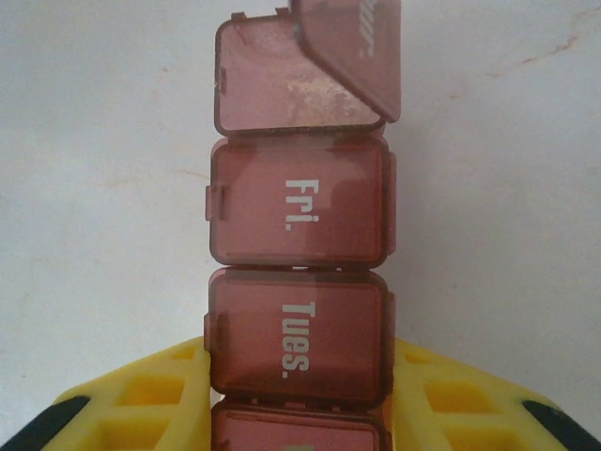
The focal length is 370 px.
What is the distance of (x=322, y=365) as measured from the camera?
2.95 inches

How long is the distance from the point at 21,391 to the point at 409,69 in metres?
0.227

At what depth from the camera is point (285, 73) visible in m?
0.077

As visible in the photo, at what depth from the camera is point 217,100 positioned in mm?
81

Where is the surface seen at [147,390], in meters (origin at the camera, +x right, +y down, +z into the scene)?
(-0.029, 0.032, 0.071)

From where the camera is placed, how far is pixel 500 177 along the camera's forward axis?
0.355 ft

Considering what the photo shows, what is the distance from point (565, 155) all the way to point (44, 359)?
0.227 meters

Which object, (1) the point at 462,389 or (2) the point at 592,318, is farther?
(2) the point at 592,318

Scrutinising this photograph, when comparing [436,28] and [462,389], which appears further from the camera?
[436,28]

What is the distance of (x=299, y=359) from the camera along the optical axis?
0.249 feet

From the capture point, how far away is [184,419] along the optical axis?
2.40 inches

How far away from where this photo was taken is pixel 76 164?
0.175 m

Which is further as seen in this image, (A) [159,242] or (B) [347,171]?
(A) [159,242]

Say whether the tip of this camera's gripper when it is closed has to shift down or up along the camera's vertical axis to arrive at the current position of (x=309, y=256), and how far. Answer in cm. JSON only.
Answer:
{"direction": "up", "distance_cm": 2.7}

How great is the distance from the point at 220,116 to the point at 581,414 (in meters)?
0.122

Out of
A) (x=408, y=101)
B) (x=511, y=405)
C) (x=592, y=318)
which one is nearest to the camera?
(x=511, y=405)

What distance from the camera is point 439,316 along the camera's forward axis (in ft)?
0.371

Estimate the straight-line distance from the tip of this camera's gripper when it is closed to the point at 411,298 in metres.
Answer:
0.043

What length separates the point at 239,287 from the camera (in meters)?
0.079

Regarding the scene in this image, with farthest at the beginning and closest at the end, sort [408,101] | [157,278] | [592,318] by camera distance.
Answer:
[157,278]
[408,101]
[592,318]

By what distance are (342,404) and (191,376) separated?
0.101 ft

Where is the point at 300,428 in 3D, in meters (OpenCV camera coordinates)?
(0.000, 0.041, 0.073)

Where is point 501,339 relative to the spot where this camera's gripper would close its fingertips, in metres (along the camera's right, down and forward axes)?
(0.058, 0.000, 0.013)

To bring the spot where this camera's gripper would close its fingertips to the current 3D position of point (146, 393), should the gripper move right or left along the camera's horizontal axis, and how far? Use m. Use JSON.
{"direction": "left", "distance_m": 0.031}

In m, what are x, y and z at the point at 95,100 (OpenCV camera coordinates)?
(-0.095, -0.059, 0.172)

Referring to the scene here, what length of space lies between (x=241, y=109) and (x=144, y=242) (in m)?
0.100

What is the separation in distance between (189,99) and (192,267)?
0.069 metres
